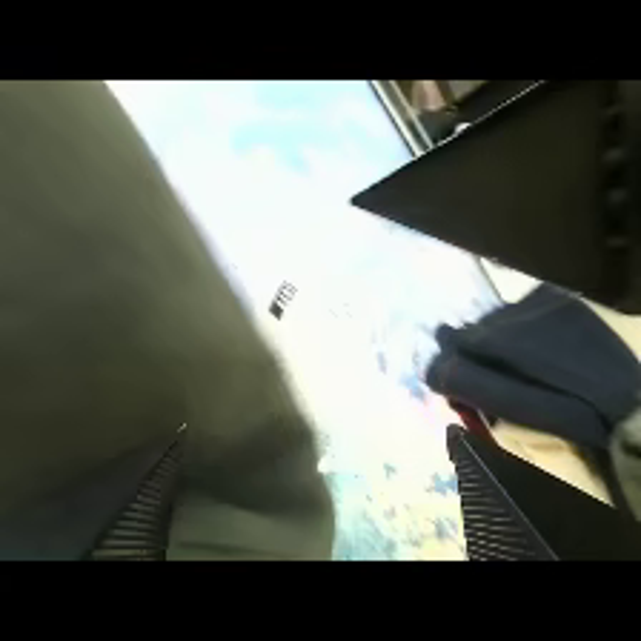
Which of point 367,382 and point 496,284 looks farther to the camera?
point 496,284

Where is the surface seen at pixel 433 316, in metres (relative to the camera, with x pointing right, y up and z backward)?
(0.118, 0.014, -0.603)

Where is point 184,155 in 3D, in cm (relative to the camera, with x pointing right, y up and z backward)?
(-8.3, 12.8, -49.9)

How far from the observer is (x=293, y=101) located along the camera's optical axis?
2.104ft

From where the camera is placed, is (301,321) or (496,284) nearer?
(301,321)

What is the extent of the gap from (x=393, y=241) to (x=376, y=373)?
0.538ft

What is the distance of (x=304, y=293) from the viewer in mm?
508

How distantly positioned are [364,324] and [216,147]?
18.0 centimetres

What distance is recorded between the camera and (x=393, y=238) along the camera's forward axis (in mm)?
630

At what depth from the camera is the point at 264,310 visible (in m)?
0.468

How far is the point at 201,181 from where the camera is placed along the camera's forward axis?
49.8 cm

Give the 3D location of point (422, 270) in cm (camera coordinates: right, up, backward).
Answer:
(11.4, 5.7, -63.4)

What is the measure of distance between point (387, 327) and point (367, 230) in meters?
0.104

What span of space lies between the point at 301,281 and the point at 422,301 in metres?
0.141

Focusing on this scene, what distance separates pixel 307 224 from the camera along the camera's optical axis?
0.556 metres

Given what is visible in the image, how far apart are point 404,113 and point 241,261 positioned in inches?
15.48

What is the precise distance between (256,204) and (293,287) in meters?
0.075

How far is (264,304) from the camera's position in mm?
473

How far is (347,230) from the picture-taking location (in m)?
0.589

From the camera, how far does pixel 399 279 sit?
601 mm
